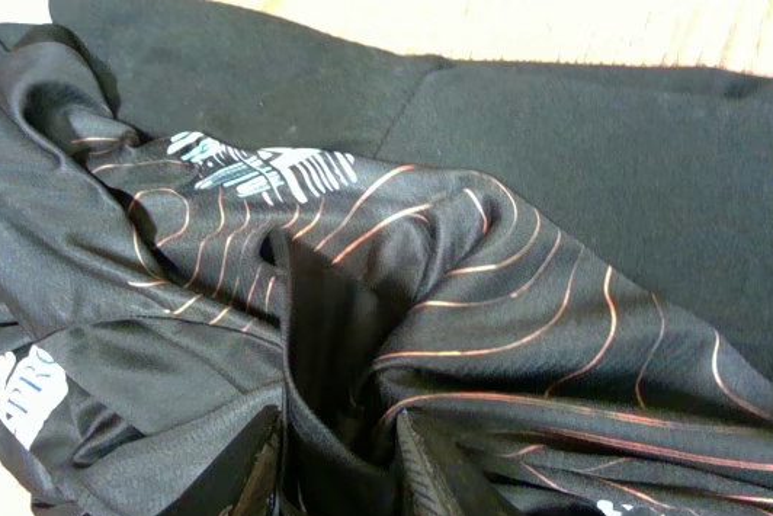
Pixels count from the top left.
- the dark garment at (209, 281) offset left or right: Left by 2 in
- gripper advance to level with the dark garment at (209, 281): 3 in
